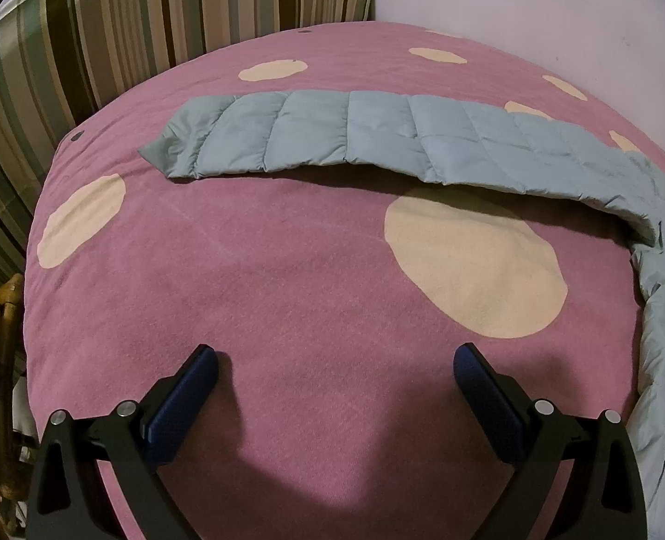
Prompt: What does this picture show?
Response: A pale grey-blue quilted item lies across a pink surface with cream spots, with two dark gripper fingers in the foreground and striped fabric behind.

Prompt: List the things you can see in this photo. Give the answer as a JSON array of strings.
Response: ["pink cloth with cream spots", "pale grey-blue quilted item", "striped fabric", "two black gripper fingers with dark blue pads", "brown wooden piece", "pale wall"]

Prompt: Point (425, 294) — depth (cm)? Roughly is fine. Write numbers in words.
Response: twelve centimetres

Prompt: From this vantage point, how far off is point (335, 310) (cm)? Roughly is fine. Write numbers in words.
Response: twelve centimetres

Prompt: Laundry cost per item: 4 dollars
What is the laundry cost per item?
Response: 4 dollars

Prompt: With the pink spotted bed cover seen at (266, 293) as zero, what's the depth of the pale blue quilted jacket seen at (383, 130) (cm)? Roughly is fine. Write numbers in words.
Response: five centimetres

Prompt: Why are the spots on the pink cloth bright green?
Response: The spots on the pink cloth are cream, not green.

